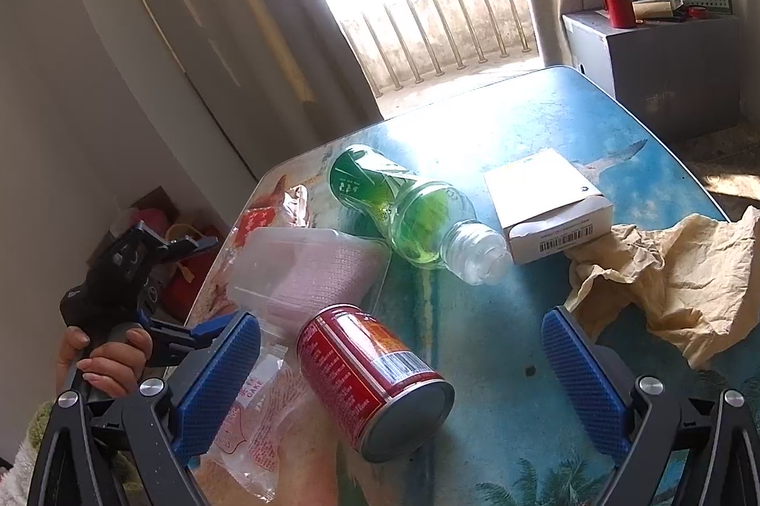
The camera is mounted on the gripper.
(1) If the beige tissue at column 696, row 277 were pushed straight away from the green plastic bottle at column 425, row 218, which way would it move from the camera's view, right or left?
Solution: right
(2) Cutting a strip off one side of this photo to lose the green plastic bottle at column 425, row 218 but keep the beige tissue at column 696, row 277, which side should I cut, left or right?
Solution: left
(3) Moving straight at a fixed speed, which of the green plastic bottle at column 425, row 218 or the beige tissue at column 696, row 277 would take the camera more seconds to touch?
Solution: the green plastic bottle
